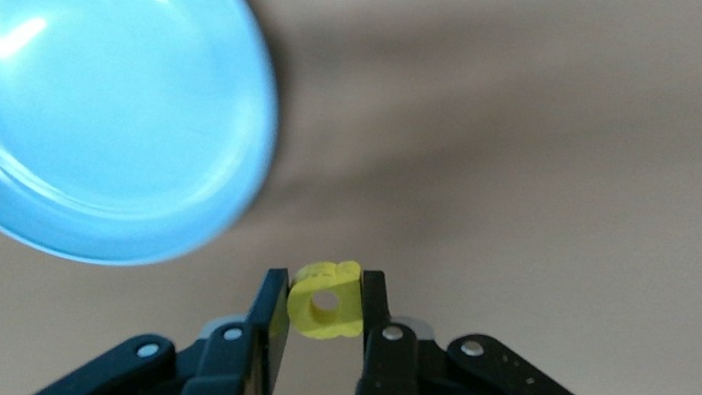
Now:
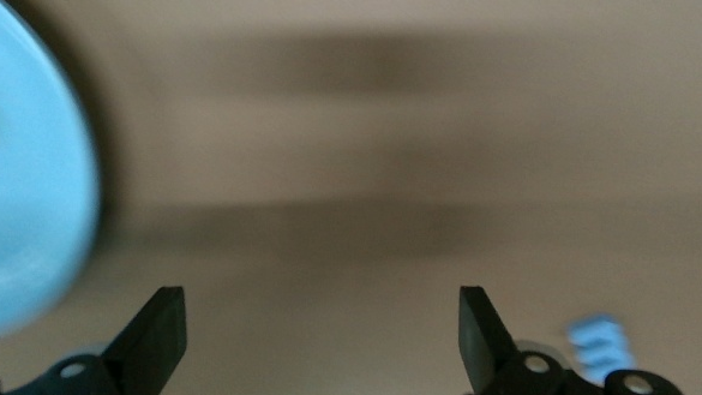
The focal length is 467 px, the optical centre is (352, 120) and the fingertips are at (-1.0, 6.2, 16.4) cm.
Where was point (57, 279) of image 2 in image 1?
[243, 199]
